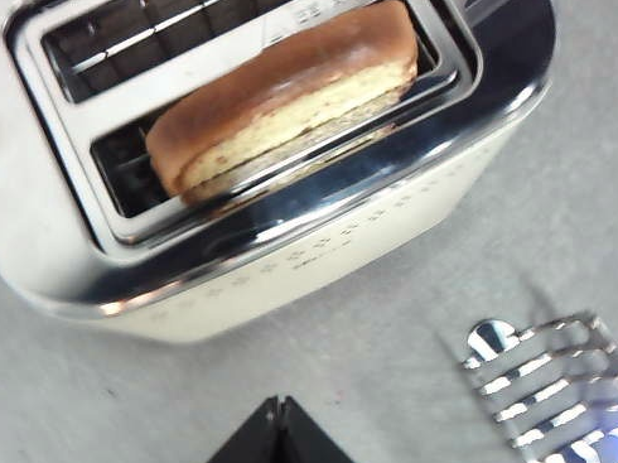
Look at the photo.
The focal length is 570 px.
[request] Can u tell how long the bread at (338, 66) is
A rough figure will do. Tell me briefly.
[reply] Roughly 100 millimetres at its longest.
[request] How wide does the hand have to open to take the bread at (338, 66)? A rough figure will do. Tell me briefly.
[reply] About 33 millimetres, judging by the image.
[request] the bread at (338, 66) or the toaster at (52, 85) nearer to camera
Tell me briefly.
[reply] The bread is nearer the lens.
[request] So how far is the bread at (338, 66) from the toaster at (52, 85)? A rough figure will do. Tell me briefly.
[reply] approx 119 millimetres
